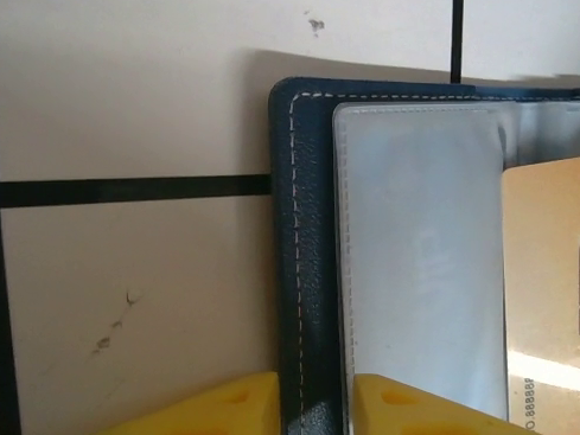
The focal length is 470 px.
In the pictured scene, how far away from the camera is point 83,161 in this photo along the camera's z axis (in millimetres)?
75

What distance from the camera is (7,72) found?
0.227ft

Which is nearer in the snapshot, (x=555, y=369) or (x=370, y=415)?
(x=370, y=415)

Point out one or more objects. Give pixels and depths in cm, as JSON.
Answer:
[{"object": "worktop", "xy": [110, 68], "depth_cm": 7.6}, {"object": "open card holder", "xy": [419, 245], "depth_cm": 10.2}]

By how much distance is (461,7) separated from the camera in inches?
4.50

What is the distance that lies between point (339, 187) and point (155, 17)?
4.4 centimetres

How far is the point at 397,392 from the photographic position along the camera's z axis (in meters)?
0.08

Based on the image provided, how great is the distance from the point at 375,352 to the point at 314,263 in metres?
0.03

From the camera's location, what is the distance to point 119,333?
0.08 m

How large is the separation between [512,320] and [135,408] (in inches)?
3.59

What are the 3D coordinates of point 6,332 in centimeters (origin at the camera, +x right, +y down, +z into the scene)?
(-4.3, 1.8, 7.2)

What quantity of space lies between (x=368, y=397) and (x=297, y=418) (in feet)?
0.08

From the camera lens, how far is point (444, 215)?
0.343 feet

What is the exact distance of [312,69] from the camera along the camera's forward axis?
0.311 feet

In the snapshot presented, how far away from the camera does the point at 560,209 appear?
0.377 ft

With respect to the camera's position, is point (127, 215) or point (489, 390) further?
point (489, 390)

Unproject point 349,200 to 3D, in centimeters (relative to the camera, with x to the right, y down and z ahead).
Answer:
(1.2, -0.3, 9.3)

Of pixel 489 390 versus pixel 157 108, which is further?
pixel 489 390
